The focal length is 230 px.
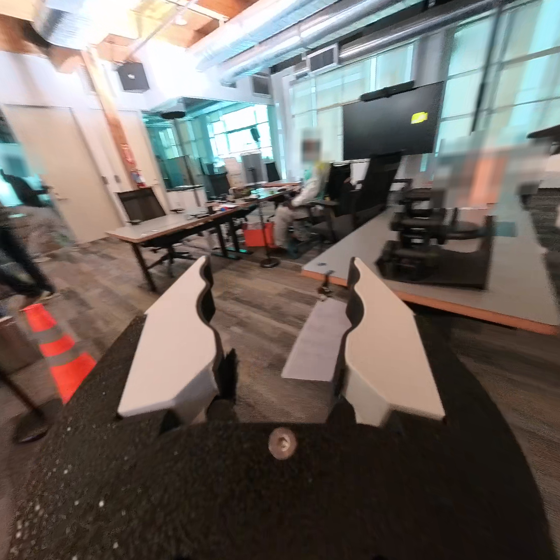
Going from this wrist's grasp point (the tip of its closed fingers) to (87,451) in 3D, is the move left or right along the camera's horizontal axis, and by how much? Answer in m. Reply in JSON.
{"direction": "left", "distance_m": 0.042}

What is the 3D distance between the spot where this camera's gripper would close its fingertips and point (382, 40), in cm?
631.7

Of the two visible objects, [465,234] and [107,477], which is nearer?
[107,477]

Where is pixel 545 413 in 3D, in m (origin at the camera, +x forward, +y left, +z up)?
(1.037, -1.172, -0.588)

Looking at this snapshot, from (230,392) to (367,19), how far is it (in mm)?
5077

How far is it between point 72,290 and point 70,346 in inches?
93.23

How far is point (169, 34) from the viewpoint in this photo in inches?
166.92

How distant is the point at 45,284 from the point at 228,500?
13.022 feet

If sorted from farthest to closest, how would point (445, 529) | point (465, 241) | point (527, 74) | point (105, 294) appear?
point (527, 74)
point (105, 294)
point (465, 241)
point (445, 529)

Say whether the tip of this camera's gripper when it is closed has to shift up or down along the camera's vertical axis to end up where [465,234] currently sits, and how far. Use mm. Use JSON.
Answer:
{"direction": "up", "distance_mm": 199}

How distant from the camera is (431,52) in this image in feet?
14.169

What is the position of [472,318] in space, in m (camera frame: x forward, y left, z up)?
(0.678, -0.556, -0.110)

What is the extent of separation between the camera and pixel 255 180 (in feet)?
8.038

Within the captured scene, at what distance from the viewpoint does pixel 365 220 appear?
5.856ft

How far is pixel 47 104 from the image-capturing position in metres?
4.142

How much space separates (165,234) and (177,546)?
2511 millimetres

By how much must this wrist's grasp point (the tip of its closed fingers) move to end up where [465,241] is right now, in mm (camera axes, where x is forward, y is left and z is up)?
(913, -842, 161)

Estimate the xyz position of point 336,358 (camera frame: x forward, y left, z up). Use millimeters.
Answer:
(1154, -279, -387)

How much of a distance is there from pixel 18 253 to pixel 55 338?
258.0 centimetres

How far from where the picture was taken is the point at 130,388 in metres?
0.064

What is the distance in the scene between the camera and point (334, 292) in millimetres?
2091

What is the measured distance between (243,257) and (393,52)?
551.3 cm

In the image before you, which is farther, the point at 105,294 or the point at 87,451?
the point at 105,294

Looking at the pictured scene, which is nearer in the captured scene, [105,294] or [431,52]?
[105,294]

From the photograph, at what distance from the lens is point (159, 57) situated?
176.07 inches

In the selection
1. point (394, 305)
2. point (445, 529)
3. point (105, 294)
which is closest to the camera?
point (445, 529)

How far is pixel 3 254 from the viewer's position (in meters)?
2.738
